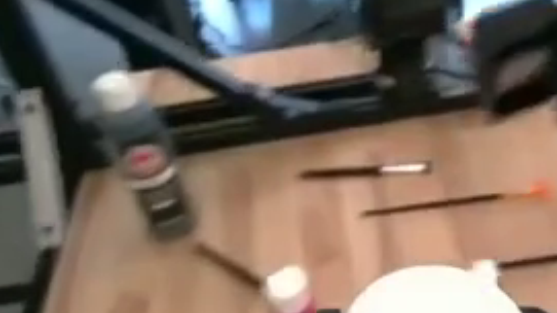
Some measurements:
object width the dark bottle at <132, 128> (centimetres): 5
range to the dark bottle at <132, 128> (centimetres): 54
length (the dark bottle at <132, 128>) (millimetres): 158
